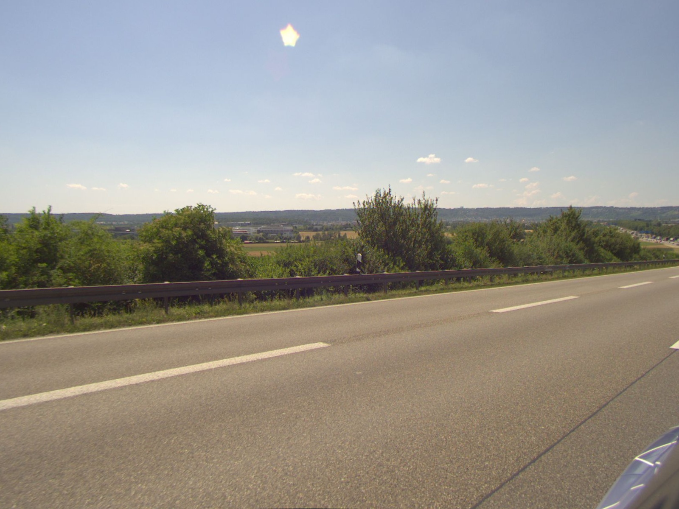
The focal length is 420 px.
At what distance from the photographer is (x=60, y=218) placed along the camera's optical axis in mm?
12559

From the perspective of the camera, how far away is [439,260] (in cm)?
2366

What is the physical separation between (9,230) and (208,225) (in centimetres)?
554

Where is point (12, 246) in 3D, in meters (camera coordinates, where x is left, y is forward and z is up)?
(8.78, 10.74, 0.21)

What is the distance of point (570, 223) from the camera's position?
138ft

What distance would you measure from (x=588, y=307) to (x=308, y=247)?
9.82 meters

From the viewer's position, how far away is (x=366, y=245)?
19784mm

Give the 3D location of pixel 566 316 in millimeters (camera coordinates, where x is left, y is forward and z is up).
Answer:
(-5157, 10019, -1363)

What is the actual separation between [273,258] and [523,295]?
9.76m

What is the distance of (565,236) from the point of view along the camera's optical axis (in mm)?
39455

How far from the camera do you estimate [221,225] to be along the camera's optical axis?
14.9 m

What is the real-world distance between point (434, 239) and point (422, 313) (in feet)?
49.0

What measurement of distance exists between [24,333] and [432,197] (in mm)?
20804

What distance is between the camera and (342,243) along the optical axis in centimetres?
1951

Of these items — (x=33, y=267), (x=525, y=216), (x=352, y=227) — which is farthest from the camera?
(x=525, y=216)

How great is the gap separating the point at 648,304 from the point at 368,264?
33.2 feet

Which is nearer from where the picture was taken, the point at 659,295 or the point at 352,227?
the point at 659,295

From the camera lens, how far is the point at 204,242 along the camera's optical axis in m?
12.8

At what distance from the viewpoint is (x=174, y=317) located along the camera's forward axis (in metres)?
8.93

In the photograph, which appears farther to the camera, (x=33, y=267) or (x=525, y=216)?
(x=525, y=216)

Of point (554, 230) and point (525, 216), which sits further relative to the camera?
point (554, 230)

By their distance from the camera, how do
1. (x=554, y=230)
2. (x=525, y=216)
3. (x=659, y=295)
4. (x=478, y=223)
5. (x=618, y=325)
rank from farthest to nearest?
1. (x=554, y=230)
2. (x=525, y=216)
3. (x=478, y=223)
4. (x=659, y=295)
5. (x=618, y=325)

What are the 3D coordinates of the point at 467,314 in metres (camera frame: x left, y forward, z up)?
(-2.98, 10.13, -1.36)
